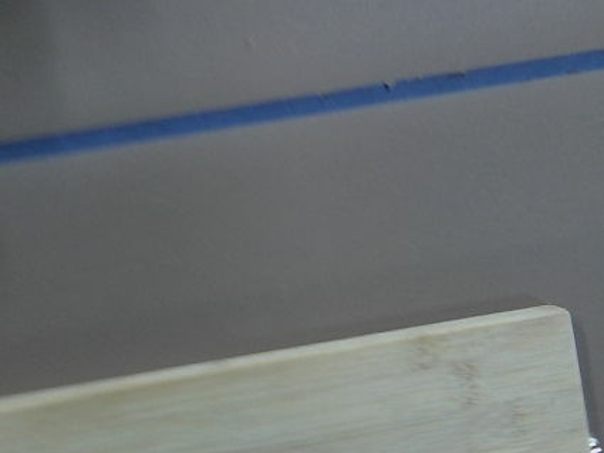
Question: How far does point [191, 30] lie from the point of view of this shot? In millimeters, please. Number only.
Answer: 299

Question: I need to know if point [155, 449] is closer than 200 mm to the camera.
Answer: no

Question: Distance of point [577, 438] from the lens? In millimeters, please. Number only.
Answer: 297

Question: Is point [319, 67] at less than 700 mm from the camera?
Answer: yes

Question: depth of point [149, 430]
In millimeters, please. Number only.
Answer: 279

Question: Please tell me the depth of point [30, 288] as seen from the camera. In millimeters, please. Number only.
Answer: 290

